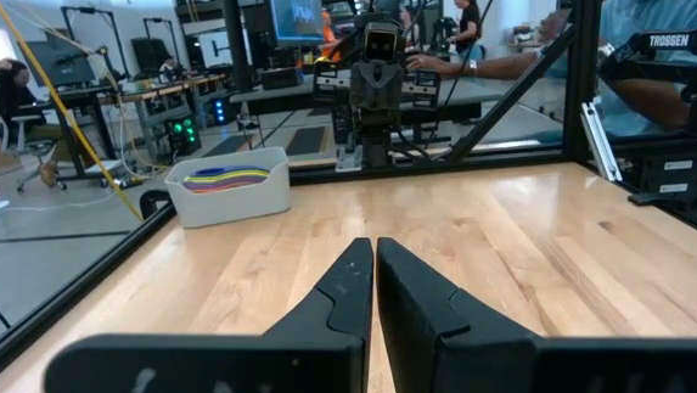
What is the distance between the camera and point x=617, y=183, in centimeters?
The camera sees point x=617, y=183 at a depth of 61.5 cm.

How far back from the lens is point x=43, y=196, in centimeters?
The depth of point x=43, y=196 is 376.9 cm.

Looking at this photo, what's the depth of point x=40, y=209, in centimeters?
The range from the camera to point x=40, y=209 is 342.3 cm.

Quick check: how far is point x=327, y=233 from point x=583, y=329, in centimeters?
The Euclidean distance from point x=327, y=233 to point x=583, y=329 measures 32.3 cm.

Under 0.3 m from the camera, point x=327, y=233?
no

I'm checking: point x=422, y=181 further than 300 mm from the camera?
yes

